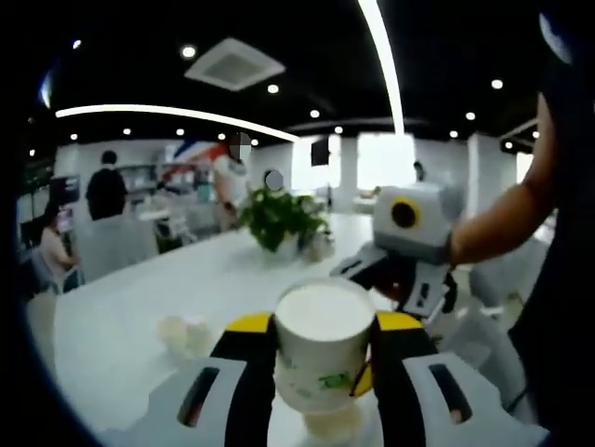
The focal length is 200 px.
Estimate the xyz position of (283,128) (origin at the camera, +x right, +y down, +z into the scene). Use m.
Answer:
(-0.976, -2.813, 5.015)

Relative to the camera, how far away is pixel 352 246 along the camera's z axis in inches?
41.76

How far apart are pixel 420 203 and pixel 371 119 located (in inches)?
192.85

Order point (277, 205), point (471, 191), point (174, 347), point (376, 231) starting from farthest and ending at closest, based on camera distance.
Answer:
point (471, 191) > point (277, 205) > point (174, 347) > point (376, 231)

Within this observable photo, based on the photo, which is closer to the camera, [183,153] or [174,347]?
[174,347]

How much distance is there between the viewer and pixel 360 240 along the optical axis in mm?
1164

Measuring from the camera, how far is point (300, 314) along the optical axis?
0.309 ft

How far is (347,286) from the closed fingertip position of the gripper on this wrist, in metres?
0.027

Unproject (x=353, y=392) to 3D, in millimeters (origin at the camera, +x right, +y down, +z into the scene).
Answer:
(21, 97, 88)

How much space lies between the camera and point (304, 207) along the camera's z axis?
0.839 meters

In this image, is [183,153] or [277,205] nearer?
[277,205]

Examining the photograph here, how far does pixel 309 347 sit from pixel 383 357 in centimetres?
3.6

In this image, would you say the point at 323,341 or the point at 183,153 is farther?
the point at 183,153

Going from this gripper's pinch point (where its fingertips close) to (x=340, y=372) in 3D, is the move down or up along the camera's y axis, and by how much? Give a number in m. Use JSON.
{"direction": "down", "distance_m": 0.026}

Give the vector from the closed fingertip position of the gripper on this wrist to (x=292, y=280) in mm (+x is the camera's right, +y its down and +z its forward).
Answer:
(-88, 133, 565)

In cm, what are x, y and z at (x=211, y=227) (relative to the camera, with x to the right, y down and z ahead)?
(-137.4, -2.2, 230.5)

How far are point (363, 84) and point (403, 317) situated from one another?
12.471 feet

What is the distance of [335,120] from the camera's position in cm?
450.1

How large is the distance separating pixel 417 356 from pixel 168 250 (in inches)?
118.11

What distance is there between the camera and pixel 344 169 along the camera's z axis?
18.052 ft

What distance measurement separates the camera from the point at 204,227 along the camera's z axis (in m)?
2.250

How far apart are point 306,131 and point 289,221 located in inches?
225.05

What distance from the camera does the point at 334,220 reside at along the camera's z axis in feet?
5.712

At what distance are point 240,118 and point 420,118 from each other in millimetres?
4273

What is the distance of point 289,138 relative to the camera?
18.531 feet

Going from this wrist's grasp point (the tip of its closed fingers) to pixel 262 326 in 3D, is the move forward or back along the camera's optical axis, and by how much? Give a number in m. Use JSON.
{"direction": "back", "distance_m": 0.034}

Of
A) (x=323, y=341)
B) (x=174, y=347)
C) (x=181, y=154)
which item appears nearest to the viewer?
(x=323, y=341)
